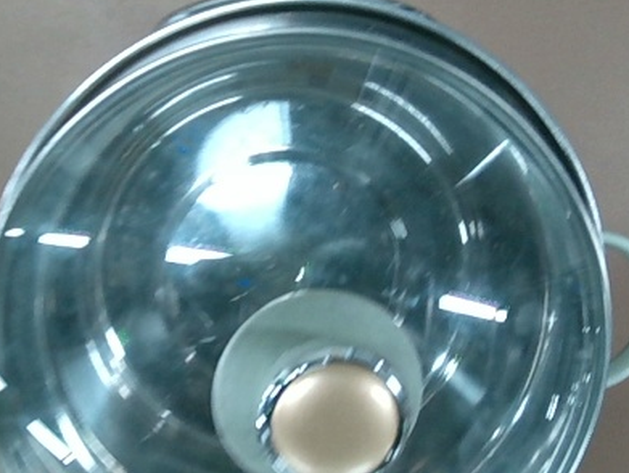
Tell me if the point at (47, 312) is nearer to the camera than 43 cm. yes
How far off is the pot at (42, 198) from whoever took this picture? Roughly 22.0 cm.
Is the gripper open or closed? Can't tell; no gripper is visible.
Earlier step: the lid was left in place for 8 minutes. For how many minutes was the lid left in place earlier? 8 minutes
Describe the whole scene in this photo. A round pot with a clear glass lid fills most of the view, resting on a plain brownish surface. The lid has a pale green knob base with a gold-coloured top, and bright reflections cover the glass. Part of a light green side handle shows at the right edge.
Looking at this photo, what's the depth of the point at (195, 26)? 21.5 cm, roughly.
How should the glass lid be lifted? Gently, by its central knob.
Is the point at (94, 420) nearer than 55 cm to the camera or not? yes
